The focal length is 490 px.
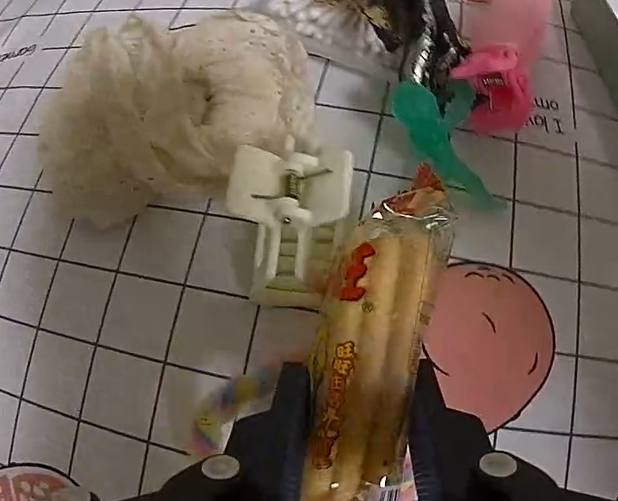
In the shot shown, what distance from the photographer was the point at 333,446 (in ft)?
0.341

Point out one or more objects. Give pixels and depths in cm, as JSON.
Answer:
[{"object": "white clip", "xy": [289, 214], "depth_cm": 13.9}, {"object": "long orange snack packet", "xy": [379, 318], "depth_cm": 10.9}, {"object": "cotton swab bag", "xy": [310, 13], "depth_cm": 19.2}]

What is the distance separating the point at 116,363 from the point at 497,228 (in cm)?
15.1

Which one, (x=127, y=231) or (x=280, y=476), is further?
(x=127, y=231)

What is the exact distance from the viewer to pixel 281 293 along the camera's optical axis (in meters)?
0.156

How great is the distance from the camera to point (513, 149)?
188mm

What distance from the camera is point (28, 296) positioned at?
17.7cm

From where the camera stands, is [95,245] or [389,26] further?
[95,245]

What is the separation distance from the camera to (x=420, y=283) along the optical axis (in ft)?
0.365

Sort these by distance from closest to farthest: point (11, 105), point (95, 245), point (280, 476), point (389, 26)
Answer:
point (280, 476) < point (389, 26) < point (95, 245) < point (11, 105)

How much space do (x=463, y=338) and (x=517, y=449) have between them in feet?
0.146

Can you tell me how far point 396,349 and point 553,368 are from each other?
83 millimetres

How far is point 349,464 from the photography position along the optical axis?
103 mm

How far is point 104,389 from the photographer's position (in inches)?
6.36

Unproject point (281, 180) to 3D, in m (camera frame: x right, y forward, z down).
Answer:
(-0.008, 0.141, -0.021)

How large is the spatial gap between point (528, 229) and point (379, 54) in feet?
0.309

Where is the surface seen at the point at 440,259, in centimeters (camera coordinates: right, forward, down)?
(3.2, 11.6, 0.2)

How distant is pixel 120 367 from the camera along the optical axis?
164 mm
